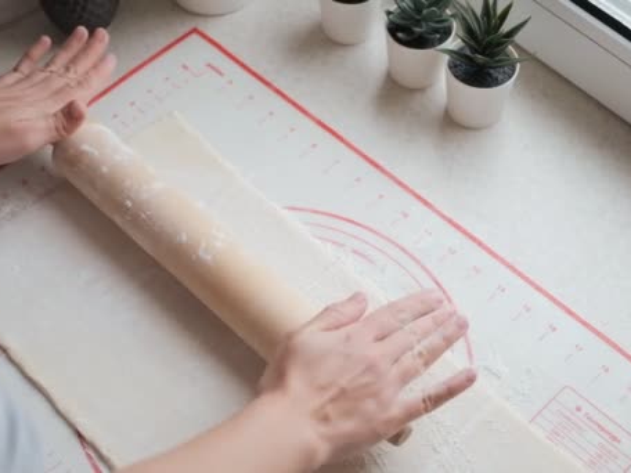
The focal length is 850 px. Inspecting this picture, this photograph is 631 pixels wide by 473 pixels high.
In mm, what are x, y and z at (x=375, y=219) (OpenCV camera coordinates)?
(67, -19, 950)

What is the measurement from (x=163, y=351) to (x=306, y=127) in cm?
32

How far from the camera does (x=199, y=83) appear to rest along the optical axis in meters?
1.05

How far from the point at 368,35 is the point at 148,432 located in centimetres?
57

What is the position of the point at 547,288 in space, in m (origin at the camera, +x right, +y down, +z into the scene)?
(0.25, 0.05, 0.91)

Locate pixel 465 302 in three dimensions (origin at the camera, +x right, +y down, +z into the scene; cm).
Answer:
(16, 7, 89)

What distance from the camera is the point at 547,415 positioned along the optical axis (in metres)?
0.83

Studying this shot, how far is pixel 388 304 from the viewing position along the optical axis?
31.7 inches

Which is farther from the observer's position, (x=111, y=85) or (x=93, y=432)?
(x=111, y=85)

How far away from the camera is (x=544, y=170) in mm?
993

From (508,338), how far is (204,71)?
496 mm

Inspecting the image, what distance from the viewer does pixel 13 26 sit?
113 centimetres

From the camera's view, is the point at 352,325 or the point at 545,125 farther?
the point at 545,125

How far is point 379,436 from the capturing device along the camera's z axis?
2.45 ft

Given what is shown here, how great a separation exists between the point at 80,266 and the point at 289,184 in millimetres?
248

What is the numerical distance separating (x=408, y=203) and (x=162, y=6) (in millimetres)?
440

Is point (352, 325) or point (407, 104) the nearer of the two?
point (352, 325)

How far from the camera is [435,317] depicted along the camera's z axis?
31.4 inches

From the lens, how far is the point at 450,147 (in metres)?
1.01

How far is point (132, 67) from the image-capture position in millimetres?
1069

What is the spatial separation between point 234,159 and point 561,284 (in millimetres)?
392
